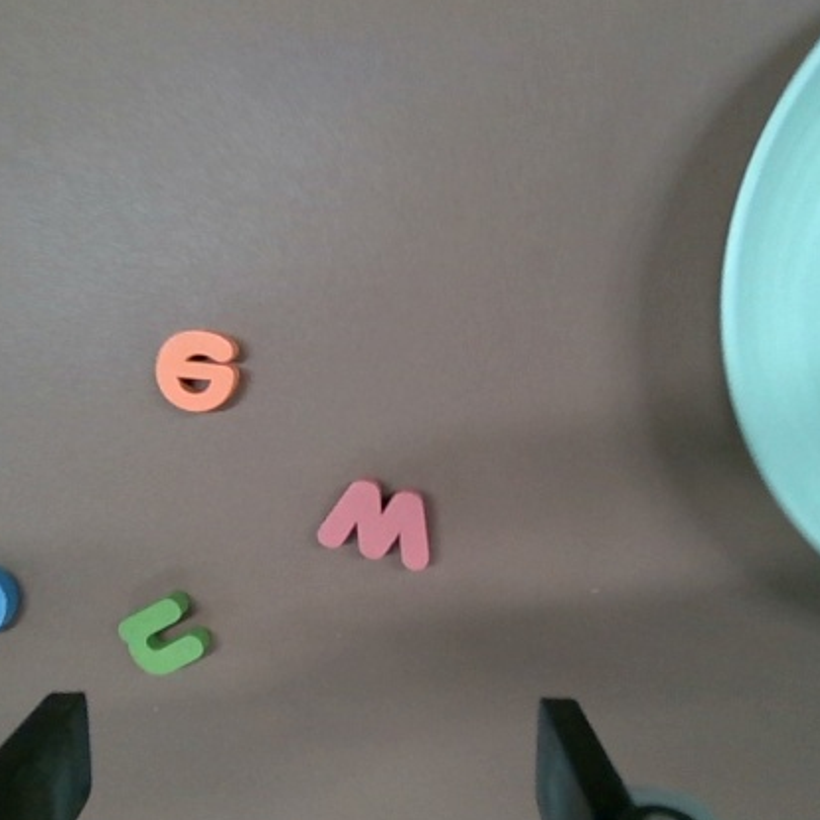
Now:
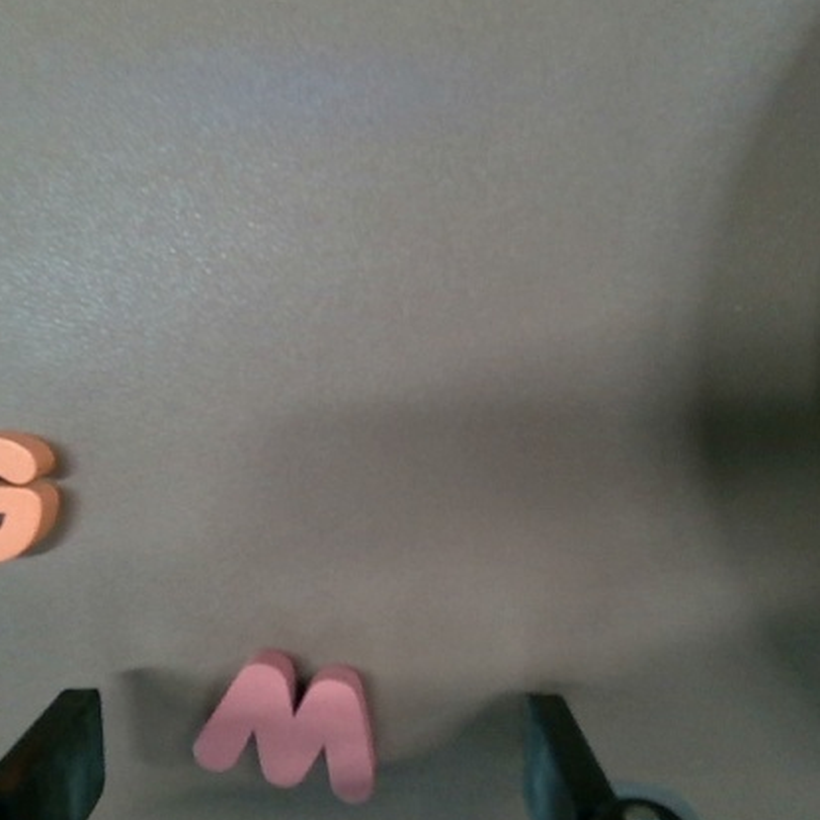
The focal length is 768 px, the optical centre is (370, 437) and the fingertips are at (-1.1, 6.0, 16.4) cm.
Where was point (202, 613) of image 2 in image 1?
[324, 454]
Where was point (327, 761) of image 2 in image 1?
[400, 546]
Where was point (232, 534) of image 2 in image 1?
[347, 403]
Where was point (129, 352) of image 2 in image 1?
[290, 284]
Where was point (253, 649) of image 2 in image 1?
[355, 476]
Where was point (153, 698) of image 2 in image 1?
[291, 507]
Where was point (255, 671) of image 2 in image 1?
[358, 485]
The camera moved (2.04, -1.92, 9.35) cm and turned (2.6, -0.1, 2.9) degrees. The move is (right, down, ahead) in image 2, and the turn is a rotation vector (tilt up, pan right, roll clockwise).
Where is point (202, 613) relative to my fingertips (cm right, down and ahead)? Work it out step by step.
In image 1: (324, 454)
Lens distortion: small
Corrected for the turn = (324, 454) rotated by (-2.6, 0.1, -2.9) degrees = (327, 491)
Shift in x = 327 - 202 = 125 px
Pixels from centre = 327 - 370 = -43 px
Depth = (focal length * move right - pixels from centre * move ahead) / shift = (768 * 2.04 - (-43) * 9.35) / 125 = (1566.72 - (-402.05)) / 125 = 1968.77 / 125 = 15.8 cm
Right of the camera = (x - centre x) * depth / focal length = (202 - 370) * 15.8 / 768 = -3.5 cm
Down from the camera = (y - centre y) * depth / focal length = (613 - 437) * 15.8 / 768 = 3.6 cm
Offset = (right, down, depth) - fingertips = (-3.5, 3.6, 15.8) - (-1.1, 6.0, 16.4) = (-2.4, -2.4, -0.6) cm
Between the fingers? no
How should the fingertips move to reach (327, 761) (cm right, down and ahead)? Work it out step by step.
In image 1: (400, 546)
Lens distortion: small
Corrected for the turn = (400, 546) rotated by (-2.6, 0.1, -2.9) degrees = (408, 580)
Shift in y = 580 - 761 = -181 px
Pixels from centre = 580 - 437 = 143 px
Depth = (focal length * move down - pixels from centre * move ahead) / shift = (768 * (-1.92) - 143 * 9.35) / (-181) = (-1474.56 - 1337.05) / (-181) = -2811.61 / (-181) = 15.5 cm
Right of the camera = (x - centre x) * depth / focal length = (327 - 370) * 15.5 / 768 = -0.9 cm
Down from the camera = (y - centre y) * depth / focal length = (761 - 437) * 15.5 / 768 = 6.5 cm
Offset = (right, down, depth) - fingertips = (-0.9, 6.5, 15.5) - (-1.1, 6.0, 16.4) = (0.2, 0.5, -0.9) cm
Between the fingers? yes
